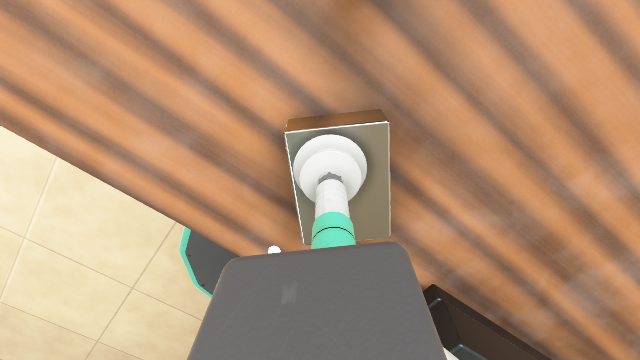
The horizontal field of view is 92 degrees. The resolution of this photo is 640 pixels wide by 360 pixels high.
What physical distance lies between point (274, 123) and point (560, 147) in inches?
8.21

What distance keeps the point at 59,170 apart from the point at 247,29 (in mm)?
1270

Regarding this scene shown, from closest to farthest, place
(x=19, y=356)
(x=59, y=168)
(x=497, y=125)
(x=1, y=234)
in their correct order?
1. (x=497, y=125)
2. (x=59, y=168)
3. (x=1, y=234)
4. (x=19, y=356)

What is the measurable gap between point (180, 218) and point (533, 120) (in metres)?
0.28

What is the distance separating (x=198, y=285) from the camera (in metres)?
1.02

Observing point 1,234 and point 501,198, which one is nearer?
point 501,198

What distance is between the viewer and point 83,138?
0.746ft

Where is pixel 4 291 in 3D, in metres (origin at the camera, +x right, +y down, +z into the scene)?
(-1.395, 0.493, 1.381)

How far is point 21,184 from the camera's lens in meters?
1.14

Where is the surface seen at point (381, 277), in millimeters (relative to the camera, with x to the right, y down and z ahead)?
(9, 14, 45)

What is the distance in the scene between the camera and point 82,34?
19.6 centimetres

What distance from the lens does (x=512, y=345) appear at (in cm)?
29.1

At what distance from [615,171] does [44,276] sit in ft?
6.02

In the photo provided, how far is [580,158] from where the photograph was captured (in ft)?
0.76

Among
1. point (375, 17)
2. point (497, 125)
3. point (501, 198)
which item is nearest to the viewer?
point (375, 17)

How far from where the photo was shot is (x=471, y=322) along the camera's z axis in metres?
0.27

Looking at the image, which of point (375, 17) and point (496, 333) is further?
point (496, 333)

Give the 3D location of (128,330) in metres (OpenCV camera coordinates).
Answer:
(-0.916, 0.720, 1.493)

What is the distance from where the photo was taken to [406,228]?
26.2 centimetres

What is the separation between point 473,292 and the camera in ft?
0.97

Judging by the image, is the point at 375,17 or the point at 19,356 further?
the point at 19,356

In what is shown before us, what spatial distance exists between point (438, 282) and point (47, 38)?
0.35 m

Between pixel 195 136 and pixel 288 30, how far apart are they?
99 mm
